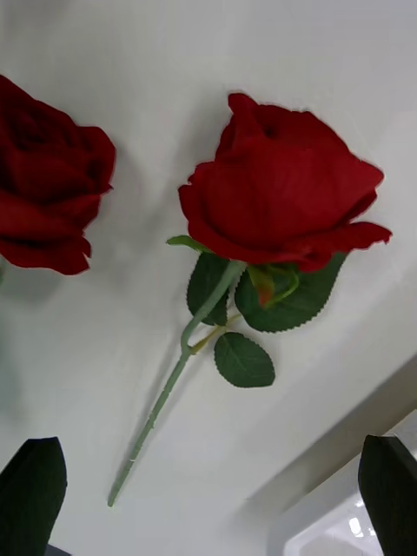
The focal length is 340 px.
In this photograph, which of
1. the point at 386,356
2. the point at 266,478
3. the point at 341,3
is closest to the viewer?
the point at 341,3

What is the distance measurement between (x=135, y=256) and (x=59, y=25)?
122mm

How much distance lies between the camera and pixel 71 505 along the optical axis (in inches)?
12.23

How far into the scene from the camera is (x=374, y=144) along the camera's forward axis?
169 millimetres

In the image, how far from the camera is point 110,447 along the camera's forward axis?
0.902 ft

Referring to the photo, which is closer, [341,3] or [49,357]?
[341,3]

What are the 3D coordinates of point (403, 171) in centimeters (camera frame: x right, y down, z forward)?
(10.2, -5.5, 17.3)

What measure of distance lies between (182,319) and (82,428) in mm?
134

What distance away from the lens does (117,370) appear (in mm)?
243

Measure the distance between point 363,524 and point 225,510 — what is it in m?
0.110

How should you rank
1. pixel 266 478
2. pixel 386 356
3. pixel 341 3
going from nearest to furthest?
pixel 341 3, pixel 386 356, pixel 266 478

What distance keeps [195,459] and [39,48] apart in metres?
0.287

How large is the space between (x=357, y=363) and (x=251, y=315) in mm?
79

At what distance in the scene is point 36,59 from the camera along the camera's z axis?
0.171 m

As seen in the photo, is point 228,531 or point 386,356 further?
point 228,531

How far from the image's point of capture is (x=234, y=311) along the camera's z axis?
0.698 feet

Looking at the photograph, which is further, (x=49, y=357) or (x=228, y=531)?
(x=228, y=531)

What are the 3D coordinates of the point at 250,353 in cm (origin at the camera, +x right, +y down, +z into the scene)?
(3.0, 4.7, 21.9)

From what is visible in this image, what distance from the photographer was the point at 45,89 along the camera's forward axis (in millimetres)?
176

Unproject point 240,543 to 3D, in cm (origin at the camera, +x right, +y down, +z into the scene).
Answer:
(3.3, 23.8, 30.4)

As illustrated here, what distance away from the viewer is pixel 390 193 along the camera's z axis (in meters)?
0.177

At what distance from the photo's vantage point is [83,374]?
0.815 feet

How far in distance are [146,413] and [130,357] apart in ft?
0.169
